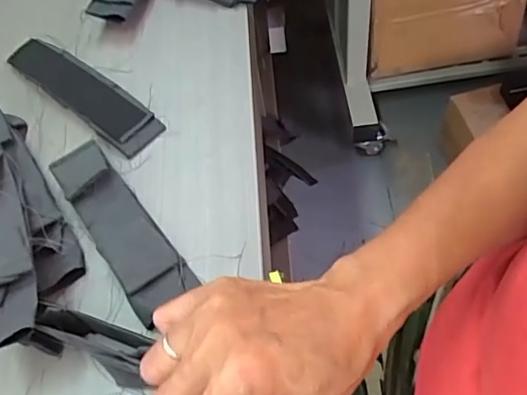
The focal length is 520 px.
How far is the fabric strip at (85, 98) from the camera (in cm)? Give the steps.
Endpoints: (23, 43), (150, 142)
Physical size ≈ 15.8 cm
Apparent size = √((150 - 23)² + (142 - 43)²) = 161 px
Distance from the camera = focal length × physical size / apparent size = 520 × 15.8 / 161 = 51.0 cm
